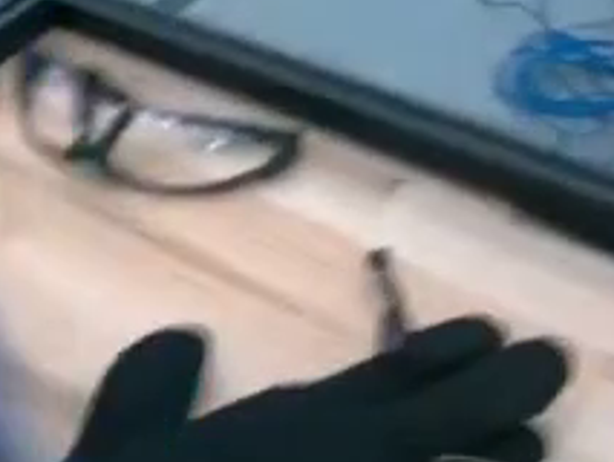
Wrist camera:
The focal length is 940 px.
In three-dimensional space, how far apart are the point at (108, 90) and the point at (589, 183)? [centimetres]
About 20.2 cm.

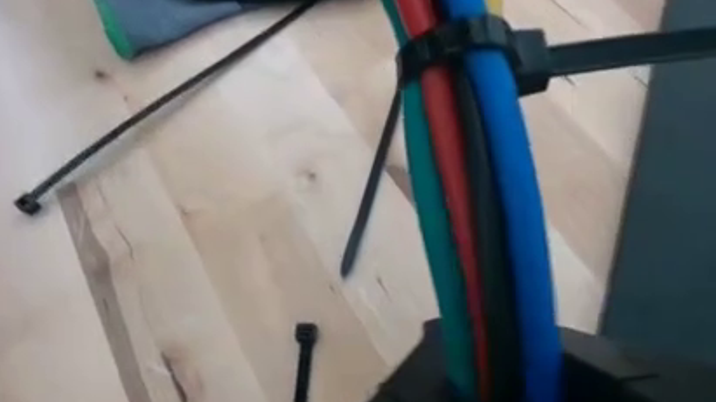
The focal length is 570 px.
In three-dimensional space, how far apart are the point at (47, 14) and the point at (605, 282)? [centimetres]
About 32.7 cm.

